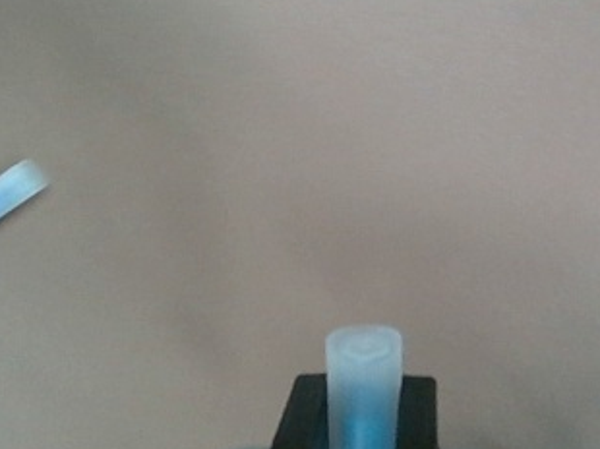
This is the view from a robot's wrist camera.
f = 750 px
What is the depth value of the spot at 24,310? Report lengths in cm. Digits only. 38.3
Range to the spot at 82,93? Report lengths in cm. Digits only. 35.3
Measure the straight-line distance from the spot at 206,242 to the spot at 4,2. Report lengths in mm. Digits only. 141
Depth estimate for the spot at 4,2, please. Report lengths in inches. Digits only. 13.8
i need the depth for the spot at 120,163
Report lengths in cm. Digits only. 35.6
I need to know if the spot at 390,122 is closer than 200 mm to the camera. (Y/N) N
